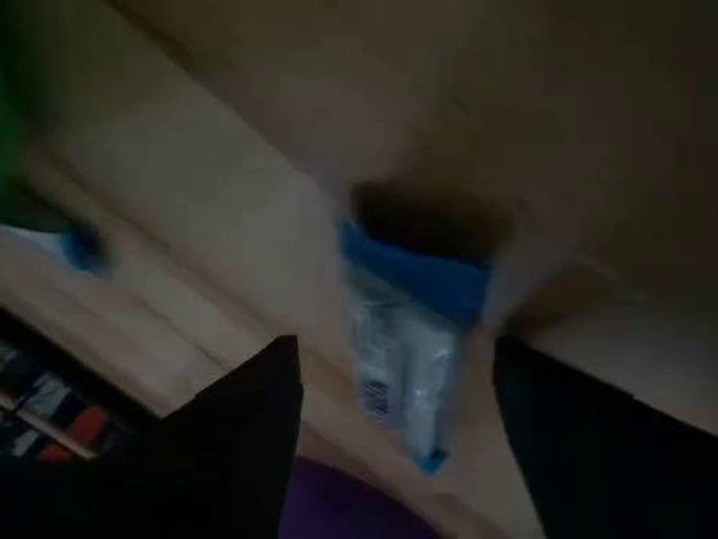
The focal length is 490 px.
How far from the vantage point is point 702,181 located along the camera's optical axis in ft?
0.213

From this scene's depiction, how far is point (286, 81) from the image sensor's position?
3.38 inches

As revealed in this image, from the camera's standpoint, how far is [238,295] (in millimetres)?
162

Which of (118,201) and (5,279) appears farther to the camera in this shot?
(5,279)

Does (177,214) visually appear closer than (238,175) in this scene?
No

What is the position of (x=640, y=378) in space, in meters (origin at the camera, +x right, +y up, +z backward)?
(0.058, -0.022, -0.098)

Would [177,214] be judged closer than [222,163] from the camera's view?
No

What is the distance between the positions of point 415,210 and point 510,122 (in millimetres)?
28

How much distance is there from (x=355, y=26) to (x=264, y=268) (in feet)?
0.271

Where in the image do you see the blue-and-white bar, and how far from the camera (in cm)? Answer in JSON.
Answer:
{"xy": [406, 360], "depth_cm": 11.7}

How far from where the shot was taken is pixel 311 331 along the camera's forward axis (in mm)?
156

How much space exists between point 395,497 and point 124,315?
0.554 feet

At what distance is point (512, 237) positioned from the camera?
0.087 meters

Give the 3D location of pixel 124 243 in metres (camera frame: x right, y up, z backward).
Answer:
(-0.084, 0.009, -0.175)

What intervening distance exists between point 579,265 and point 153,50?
91 millimetres

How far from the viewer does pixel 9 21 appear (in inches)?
4.39

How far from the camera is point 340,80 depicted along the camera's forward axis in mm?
80

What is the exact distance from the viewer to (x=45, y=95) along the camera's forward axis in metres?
0.127
